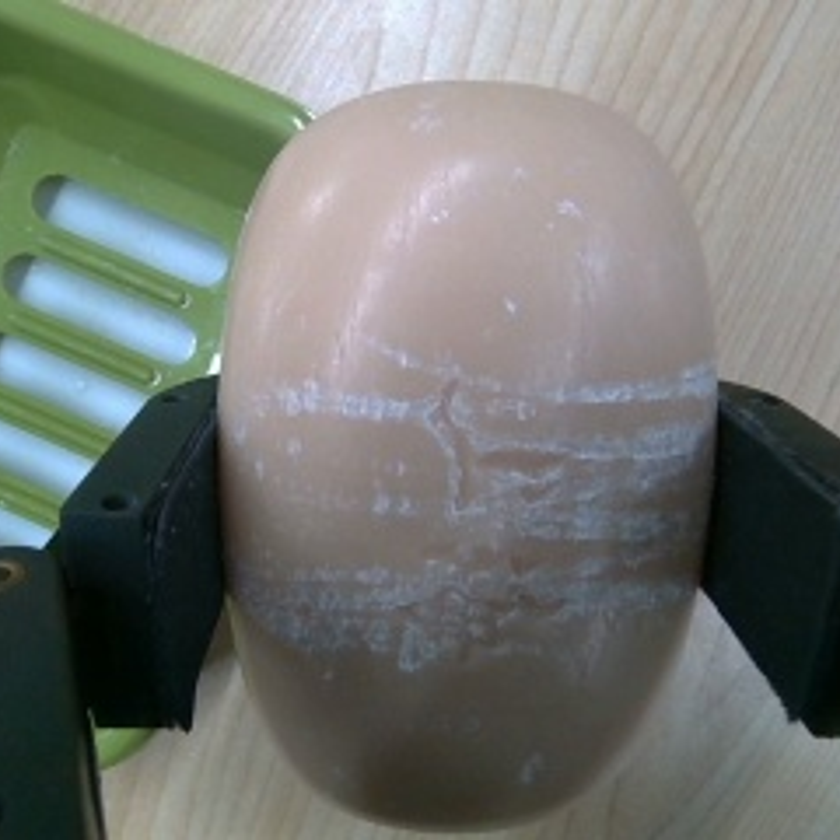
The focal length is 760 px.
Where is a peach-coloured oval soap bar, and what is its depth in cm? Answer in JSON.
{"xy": [467, 404], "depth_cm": 6.9}
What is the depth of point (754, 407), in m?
0.084
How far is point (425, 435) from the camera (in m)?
0.070
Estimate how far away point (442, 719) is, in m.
0.075
